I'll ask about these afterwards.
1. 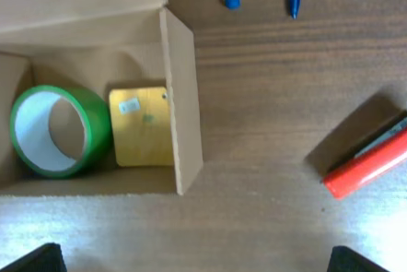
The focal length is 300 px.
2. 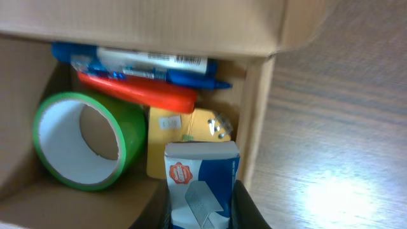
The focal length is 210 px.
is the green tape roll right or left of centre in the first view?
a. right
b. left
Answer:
b. left
